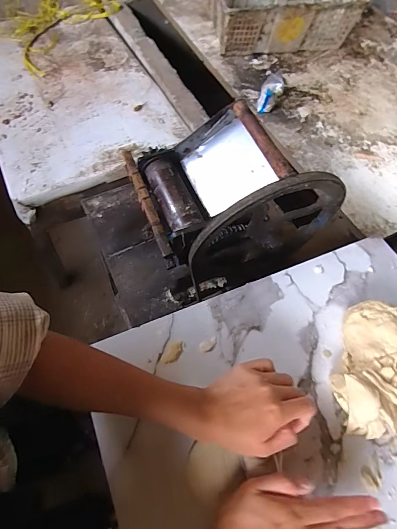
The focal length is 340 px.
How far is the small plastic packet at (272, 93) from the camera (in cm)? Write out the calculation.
Endpoints: (281, 74), (257, 112)
Actual size: about 13.7 cm
Size in pixels = sqrt((281 - 257)^2 + (112 - 74)^2) = 45 px
Depth = focal length * actual size / size in pixels = 340 * 13.7 / 45 = 103.5 cm
